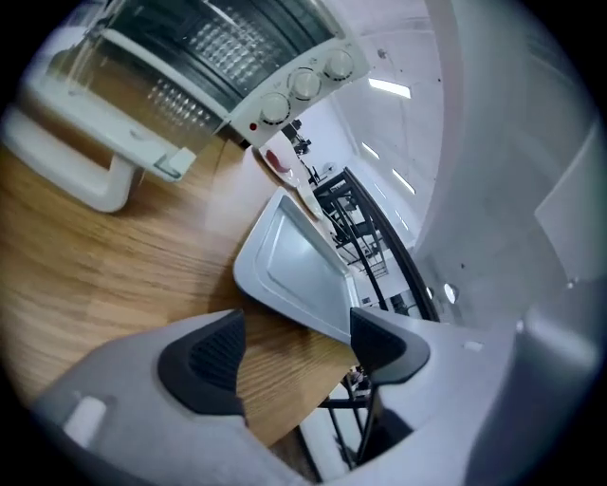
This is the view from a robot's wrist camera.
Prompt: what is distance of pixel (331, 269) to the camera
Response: 33.7 cm

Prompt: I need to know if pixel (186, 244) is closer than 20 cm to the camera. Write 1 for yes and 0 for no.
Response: 1

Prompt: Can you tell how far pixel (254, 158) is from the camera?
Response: 27.2 cm

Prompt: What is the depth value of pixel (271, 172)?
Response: 31.2 cm

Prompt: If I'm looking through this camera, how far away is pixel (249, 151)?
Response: 26.8 cm

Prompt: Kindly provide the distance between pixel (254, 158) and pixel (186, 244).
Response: 25.5 cm

